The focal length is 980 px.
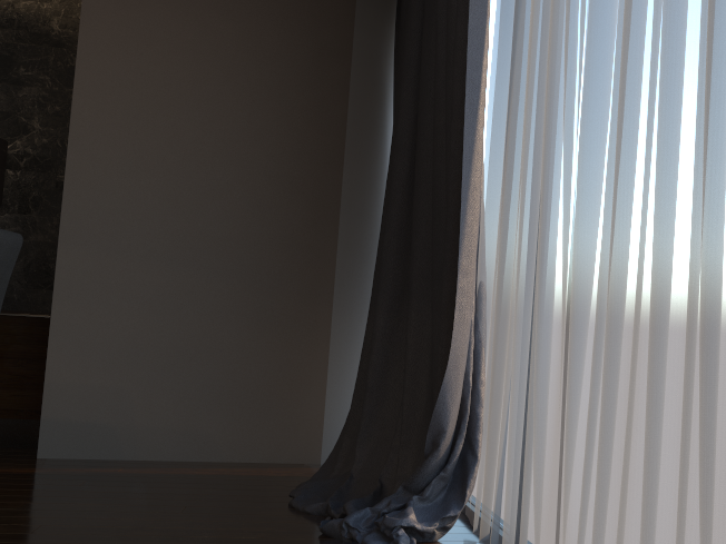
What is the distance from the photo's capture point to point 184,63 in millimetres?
5240

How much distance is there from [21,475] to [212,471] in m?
0.81

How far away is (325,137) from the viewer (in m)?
5.30

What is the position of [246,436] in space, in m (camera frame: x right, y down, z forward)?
(-0.58, 0.84, 5.20)

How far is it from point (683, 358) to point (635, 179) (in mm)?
502

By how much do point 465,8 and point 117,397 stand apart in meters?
2.76

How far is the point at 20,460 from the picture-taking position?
5032mm

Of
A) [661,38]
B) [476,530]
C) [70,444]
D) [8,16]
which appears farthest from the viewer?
[8,16]

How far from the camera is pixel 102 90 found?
17.0 ft

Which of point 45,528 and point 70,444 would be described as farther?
point 70,444

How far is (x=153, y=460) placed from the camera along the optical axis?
16.9 feet

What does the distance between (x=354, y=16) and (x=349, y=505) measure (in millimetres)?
2763

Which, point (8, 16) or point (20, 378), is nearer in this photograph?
point (20, 378)

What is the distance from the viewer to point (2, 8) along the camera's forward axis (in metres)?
6.16

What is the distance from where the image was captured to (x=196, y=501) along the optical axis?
4.13m

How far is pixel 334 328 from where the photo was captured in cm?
527

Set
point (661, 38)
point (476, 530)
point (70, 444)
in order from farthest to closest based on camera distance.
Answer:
point (70, 444) > point (476, 530) > point (661, 38)

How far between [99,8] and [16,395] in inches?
78.8

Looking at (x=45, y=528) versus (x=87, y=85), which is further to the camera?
(x=87, y=85)

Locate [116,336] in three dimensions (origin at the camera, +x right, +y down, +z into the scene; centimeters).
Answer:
(-120, 32, 516)

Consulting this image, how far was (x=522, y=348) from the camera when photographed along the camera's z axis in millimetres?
3095

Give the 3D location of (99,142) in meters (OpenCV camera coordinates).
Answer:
(-1.28, -0.65, 5.18)

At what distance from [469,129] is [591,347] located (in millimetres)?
1124
